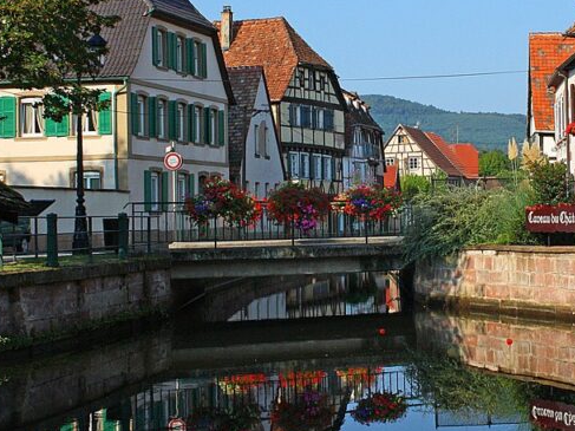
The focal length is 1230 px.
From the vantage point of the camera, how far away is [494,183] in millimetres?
32678

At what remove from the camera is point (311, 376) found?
66.0 feet

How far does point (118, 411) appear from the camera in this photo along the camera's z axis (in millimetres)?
15776

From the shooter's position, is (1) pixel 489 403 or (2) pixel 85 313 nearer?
(1) pixel 489 403

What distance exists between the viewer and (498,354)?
2138 cm

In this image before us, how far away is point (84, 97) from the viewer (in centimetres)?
2542

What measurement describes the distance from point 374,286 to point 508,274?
1946cm

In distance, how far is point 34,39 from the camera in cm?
2332

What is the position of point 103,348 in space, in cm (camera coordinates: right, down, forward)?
(-347, 252, 2380)

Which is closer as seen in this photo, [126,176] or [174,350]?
[174,350]

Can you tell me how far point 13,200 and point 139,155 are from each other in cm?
3250

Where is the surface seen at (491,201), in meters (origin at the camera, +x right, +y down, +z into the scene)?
(5.19, -0.35, 30.89)

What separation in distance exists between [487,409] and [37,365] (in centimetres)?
844

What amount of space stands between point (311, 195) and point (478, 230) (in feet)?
14.9

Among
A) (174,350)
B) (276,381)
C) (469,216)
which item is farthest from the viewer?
(469,216)

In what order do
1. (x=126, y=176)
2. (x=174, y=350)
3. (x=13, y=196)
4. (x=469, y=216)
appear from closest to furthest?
(x=13, y=196), (x=174, y=350), (x=469, y=216), (x=126, y=176)

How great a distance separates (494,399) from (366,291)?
28478mm

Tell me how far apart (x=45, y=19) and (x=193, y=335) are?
8.03 meters

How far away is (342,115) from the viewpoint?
74.6 metres

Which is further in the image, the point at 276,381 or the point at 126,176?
the point at 126,176

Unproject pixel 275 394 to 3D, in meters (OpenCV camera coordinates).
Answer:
(-0.16, 2.57, 17.79)

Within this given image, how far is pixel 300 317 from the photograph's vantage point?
32.4 meters

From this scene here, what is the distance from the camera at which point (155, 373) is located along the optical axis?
65.8ft
